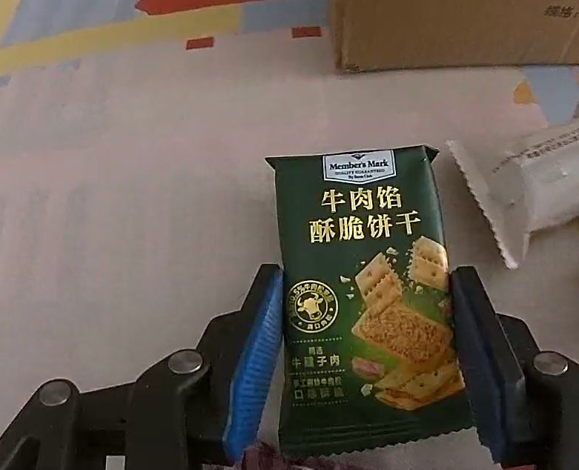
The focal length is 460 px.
- From where the camera sits, does the point at (143, 253) lie nearer than the green cracker packet located at (368, 295)? Yes or no?
- no
- How much distance separates the camera from the patterned tablecloth located at (76, 103)? (Unit: cm)
- 19.1 cm
- Which one is deeper in the image, the point at (383, 387) or the point at (47, 323)?
- the point at (47, 323)
- what depth is the point at (32, 362) at
(Unit: cm)
- 14.6 cm
- Which is farther from the spot the photo was taken from, the point at (183, 260) or the point at (250, 390)?
- the point at (183, 260)
- Compute the depth of the point at (308, 341) in camera coordinates. (Unit: cm)
- 11.6 cm
